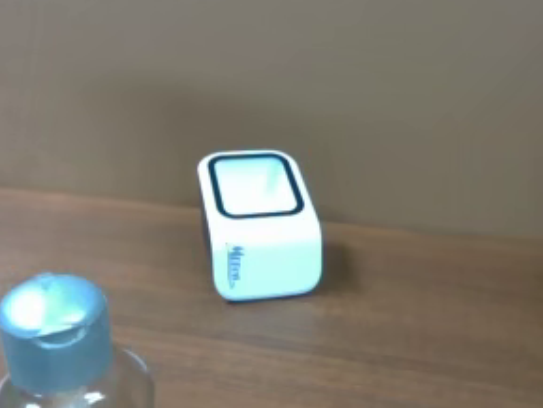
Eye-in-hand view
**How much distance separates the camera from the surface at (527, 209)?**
59.2 cm

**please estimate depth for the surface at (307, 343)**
44.2 cm

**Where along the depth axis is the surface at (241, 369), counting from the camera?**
41.3 cm

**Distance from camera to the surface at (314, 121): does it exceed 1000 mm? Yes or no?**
No

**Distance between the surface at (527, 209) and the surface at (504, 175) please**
4.3 cm

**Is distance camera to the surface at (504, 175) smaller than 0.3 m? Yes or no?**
No

